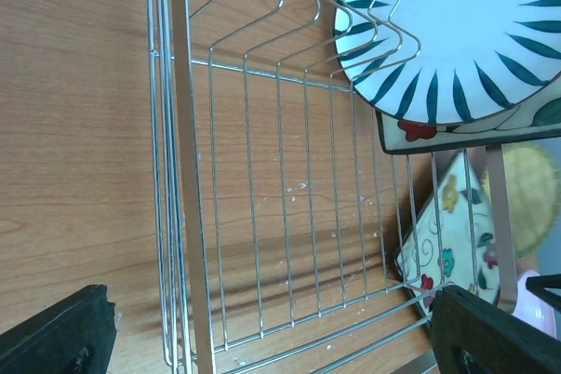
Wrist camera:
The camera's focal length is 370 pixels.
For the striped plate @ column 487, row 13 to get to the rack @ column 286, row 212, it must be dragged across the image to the left.
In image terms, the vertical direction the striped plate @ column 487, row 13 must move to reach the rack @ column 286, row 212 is down.
